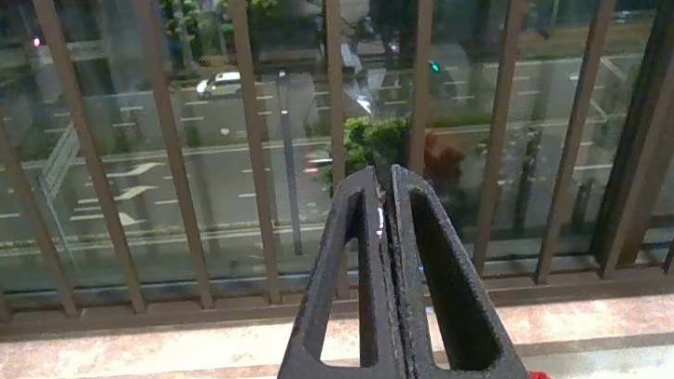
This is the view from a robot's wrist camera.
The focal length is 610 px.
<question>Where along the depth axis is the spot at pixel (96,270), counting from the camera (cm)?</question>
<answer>About 119.4cm.</answer>
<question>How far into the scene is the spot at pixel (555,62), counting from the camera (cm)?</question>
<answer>About 99.5cm.</answer>
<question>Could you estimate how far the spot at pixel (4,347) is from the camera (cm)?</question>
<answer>About 124.3cm.</answer>
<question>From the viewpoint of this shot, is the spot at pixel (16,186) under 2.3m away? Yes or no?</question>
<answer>Yes.</answer>
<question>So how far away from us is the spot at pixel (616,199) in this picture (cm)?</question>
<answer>About 112.9cm.</answer>
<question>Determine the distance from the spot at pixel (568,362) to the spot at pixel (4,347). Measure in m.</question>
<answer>About 1.154m.</answer>
